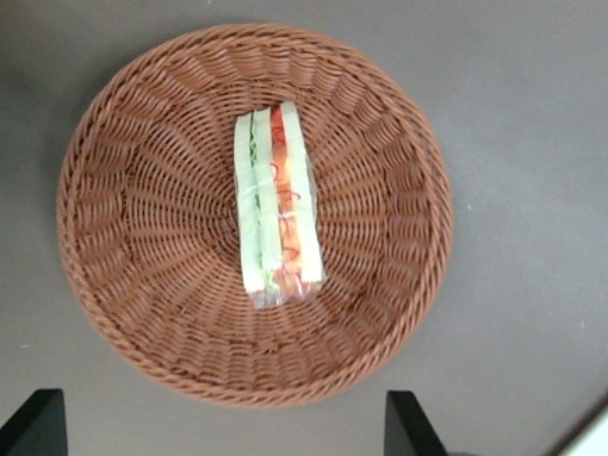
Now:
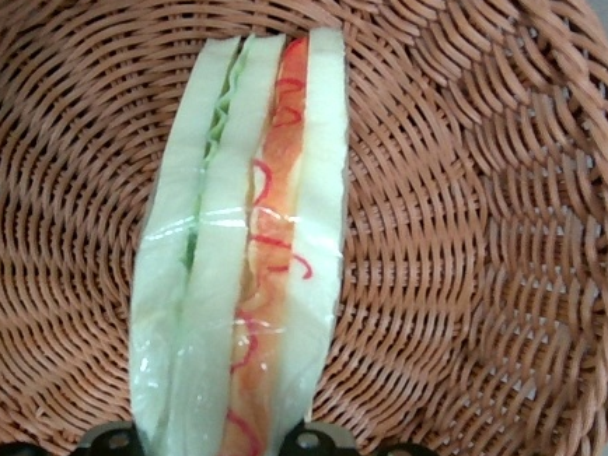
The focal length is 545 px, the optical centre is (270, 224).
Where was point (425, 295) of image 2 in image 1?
[361, 215]
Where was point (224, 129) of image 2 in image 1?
[256, 154]
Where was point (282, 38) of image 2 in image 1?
[269, 108]
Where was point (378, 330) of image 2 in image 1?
[342, 235]
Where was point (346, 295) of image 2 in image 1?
[322, 220]
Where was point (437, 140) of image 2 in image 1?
[351, 140]
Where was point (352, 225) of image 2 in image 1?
[318, 186]
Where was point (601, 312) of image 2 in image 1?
[430, 202]
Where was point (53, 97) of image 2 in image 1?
[170, 152]
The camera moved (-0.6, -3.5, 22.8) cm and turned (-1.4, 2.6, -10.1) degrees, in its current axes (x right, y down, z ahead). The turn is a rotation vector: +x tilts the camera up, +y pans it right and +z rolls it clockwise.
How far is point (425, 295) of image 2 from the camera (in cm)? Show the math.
Same point in image 1: (361, 215)
Lens distortion: small
Corrected for the turn = (361, 215) rotated by (1.4, -2.6, 10.1) degrees = (337, 216)
Parallax in x = 337 − 425 = -88 px
Pixels from centre = 337 − 270 = 67 px
Depth = (focal length × move right − pixels from centre × move ahead) / parallax = (545 × (-0.6) − 67 × 22.8) / (-88) = (-327 − 1527.6) / (-88) = -1854.6 / (-88) = 21.1 cm
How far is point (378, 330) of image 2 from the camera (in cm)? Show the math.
Same point in image 1: (342, 235)
Lens distortion: small
Corrected for the turn = (342, 235) rotated by (1.4, -2.6, 10.1) degrees = (315, 232)
Parallax in y = 232 − 330 = -98 px
Pixels from centre = 232 − 224 = 8 px
Depth = (focal length × move down − pixels from centre × move ahead) / parallax = (545 × (-3.5) − 8 × 22.8) / (-98) = (-1907.5 − 182.4) / (-98) = -2089.9 / (-98) = 21.3 cm
